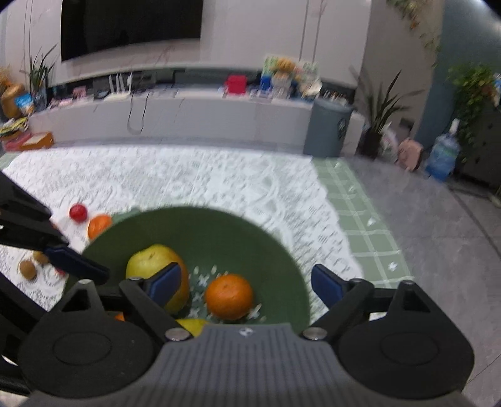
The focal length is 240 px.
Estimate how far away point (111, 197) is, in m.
0.362
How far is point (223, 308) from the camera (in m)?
0.204
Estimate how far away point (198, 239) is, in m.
0.247
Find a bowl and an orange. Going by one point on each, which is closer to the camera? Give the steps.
Bowl: pixel (203, 225), depth: about 23.9 cm
Orange: pixel (229, 296), depth: about 20.6 cm
Compare the depths: 20.6 < 23.9
Closer to the camera: orange
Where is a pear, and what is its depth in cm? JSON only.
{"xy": [150, 260], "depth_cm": 19.9}
